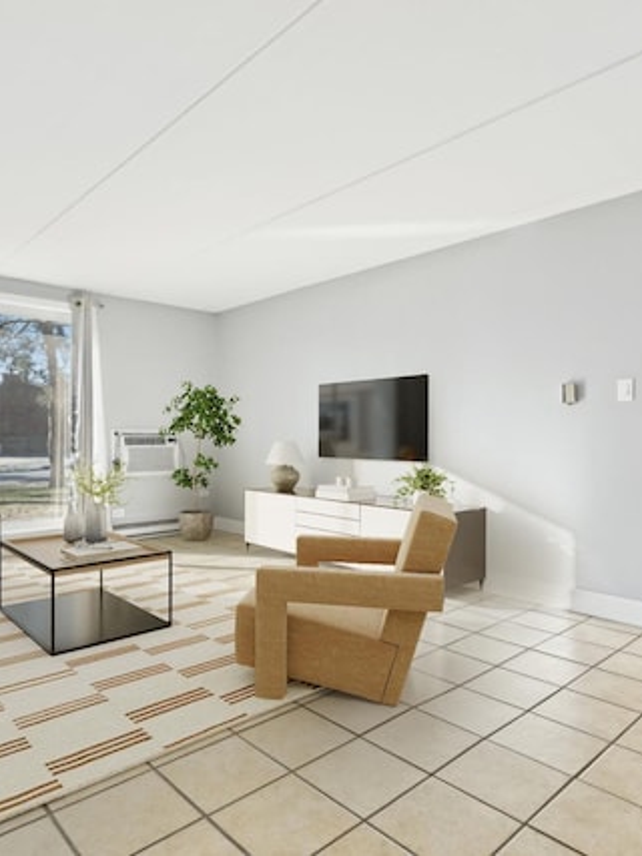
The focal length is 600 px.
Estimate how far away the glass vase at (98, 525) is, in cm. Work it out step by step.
Edges: (96, 503), (96, 543)
True size ≈ 25.6 cm
Apparent size = 543 - 503 = 40 px
Depth = focal length * true size / apparent size = 600 * 25.6 / 40 = 384.0 cm
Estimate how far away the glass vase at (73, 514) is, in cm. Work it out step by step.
Edges: (75, 491), (70, 543)
True size ≈ 33.8 cm
Apparent size = sqrt((75 - 70)^2 + (543 - 491)^2) = 52 px
Depth = focal length * true size / apparent size = 600 * 33.8 / 52 = 390.0 cm
